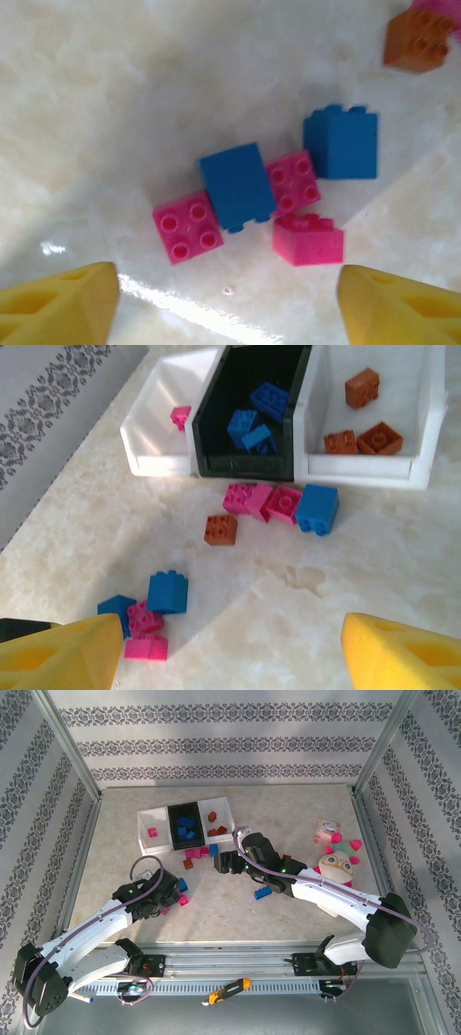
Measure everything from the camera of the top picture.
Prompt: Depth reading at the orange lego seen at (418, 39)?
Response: 17.4 centimeters

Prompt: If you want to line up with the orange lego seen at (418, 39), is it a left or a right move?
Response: right

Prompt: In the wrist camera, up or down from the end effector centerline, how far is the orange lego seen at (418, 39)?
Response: 7.1 centimeters up

